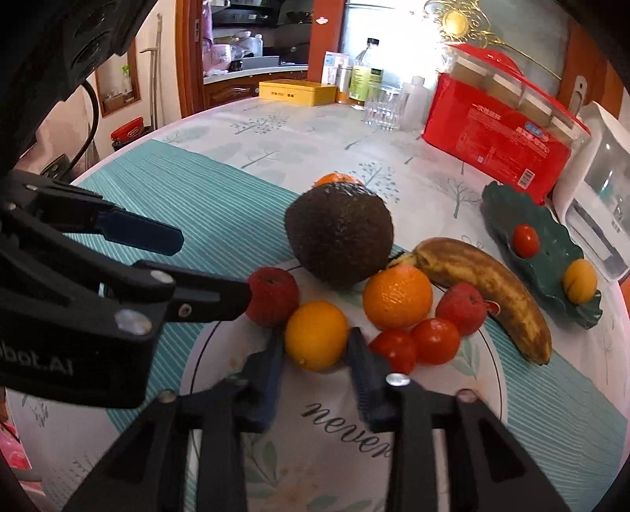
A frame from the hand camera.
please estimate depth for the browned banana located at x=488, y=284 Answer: The distance from the camera to the browned banana located at x=488, y=284 is 5.3in.
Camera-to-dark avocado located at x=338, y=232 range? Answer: The camera sees the dark avocado located at x=338, y=232 at a depth of 4.8in.
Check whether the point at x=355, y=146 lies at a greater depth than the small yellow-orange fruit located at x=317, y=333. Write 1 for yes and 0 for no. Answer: 1
